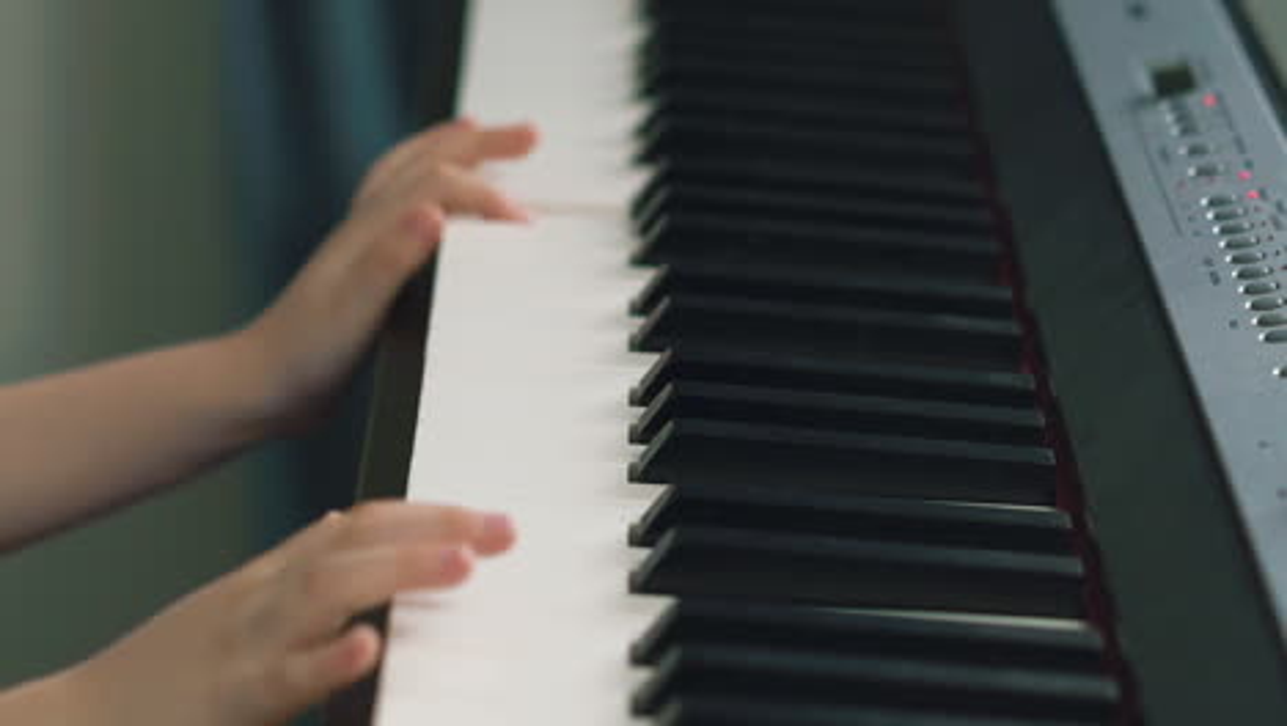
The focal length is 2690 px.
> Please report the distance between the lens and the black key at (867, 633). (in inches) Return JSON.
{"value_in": 21.6}
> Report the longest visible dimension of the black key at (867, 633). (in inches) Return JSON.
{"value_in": 3.6}
